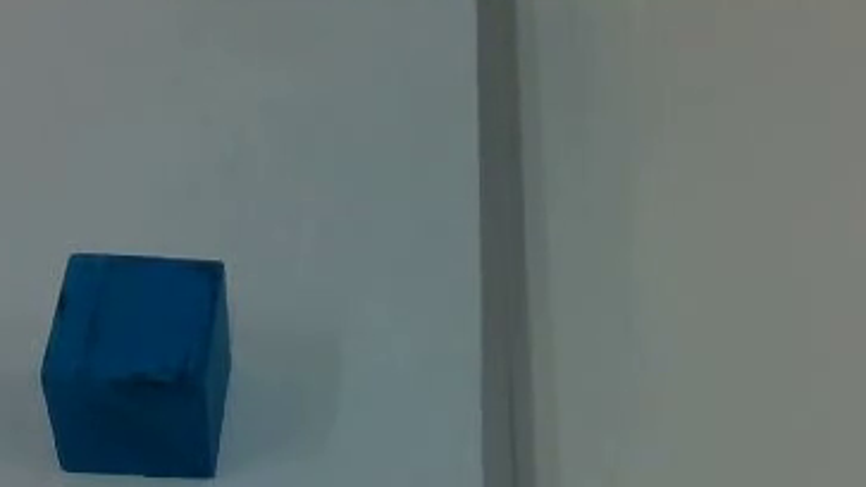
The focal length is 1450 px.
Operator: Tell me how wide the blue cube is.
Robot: From the image, the width of the blue cube is estimated at 0.057 meters.
